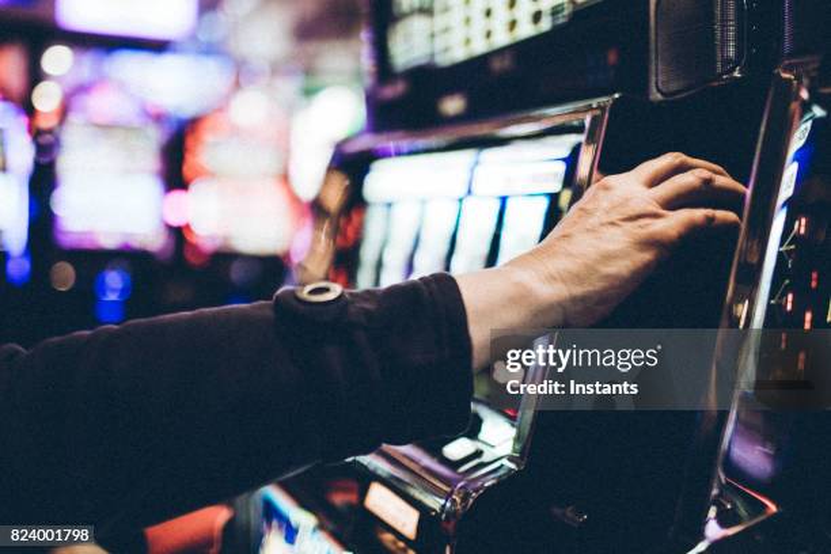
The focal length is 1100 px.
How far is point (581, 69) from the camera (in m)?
1.066
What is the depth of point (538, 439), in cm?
91.0
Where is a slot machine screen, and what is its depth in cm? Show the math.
Pixel: (462, 213)
Opposite edges: (353, 279), (581, 140)
Size in pixels = √((581 − 353)² + (279 − 140)²) = 267 px
Actual size ≈ 28.0 cm
Depth = focal length × actual size ÷ size in pixels = 1100 × 28.0 ÷ 267 = 115.4 cm
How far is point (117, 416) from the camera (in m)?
0.761
